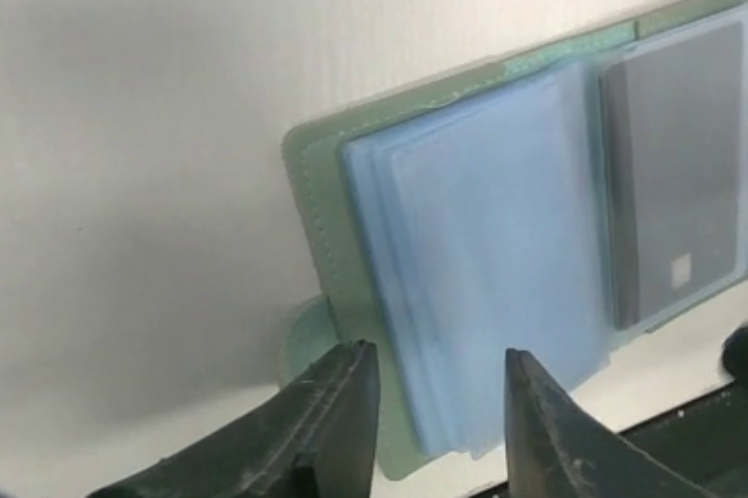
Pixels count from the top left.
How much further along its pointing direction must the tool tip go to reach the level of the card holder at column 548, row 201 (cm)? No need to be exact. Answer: Approximately 6 centimetres.
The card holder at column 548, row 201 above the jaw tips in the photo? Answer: Yes.
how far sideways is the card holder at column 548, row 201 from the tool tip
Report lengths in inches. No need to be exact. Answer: Right 1 inch.
